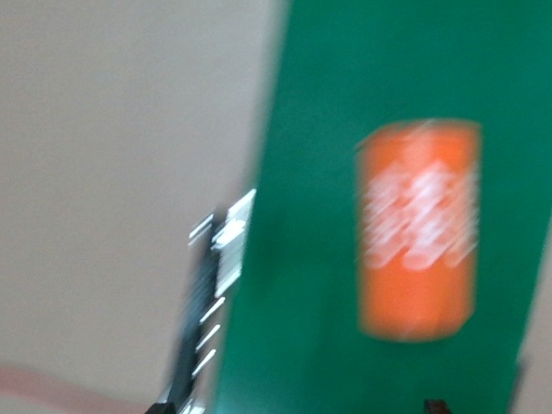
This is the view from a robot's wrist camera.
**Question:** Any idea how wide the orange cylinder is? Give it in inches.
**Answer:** 2.2

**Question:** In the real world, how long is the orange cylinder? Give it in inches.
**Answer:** 4.1

